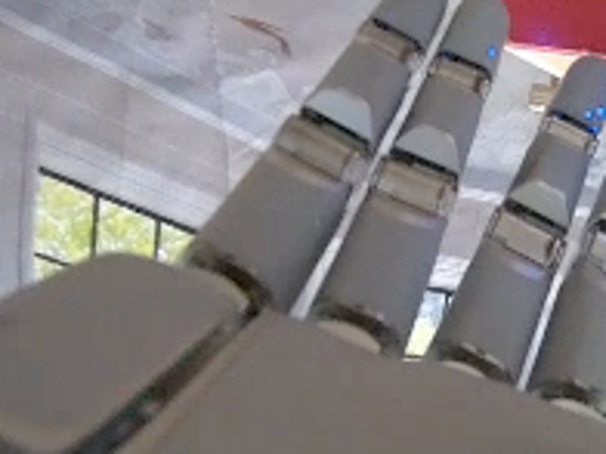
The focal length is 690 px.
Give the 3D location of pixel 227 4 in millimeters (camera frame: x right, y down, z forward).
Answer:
(-60, -186, 657)

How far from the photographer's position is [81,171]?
0.705 m

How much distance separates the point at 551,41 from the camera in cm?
18.1

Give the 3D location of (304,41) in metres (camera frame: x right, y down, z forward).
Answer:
(0.007, -0.159, 0.656)

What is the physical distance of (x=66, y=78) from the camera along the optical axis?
2.258 ft

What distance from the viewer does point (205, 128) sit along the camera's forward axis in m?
0.680

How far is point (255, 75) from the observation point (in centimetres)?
66.5

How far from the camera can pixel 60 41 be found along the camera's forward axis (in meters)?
0.682

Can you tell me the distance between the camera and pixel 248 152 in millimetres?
679

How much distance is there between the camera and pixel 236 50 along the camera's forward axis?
0.663 metres

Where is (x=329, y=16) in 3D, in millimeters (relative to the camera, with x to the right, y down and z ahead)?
(29, -181, 652)

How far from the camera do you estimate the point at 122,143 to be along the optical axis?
0.693 m
